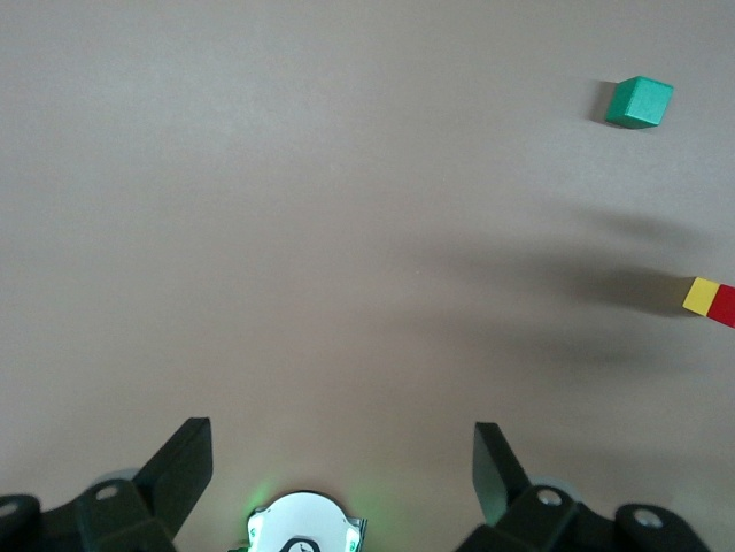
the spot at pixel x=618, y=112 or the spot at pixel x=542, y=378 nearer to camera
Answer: spot at pixel x=618, y=112
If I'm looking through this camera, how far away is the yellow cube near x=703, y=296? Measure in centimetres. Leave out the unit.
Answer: 64.9
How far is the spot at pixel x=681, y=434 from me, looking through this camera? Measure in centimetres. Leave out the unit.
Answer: 73.1
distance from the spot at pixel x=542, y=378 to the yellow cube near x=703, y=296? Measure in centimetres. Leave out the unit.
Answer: 26.0
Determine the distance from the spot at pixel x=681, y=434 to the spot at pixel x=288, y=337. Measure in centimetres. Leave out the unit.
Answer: 66.3
